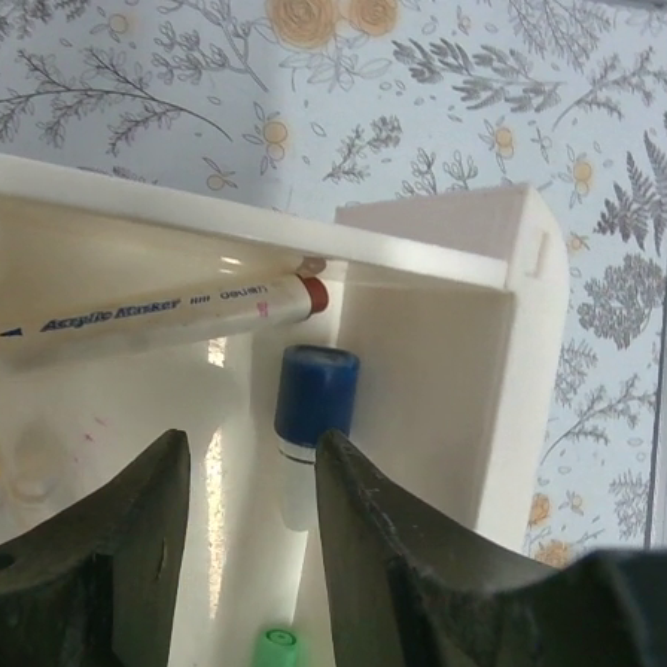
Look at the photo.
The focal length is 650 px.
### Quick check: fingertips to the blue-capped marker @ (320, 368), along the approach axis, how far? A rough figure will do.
2 centimetres

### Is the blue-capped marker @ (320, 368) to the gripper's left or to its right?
right

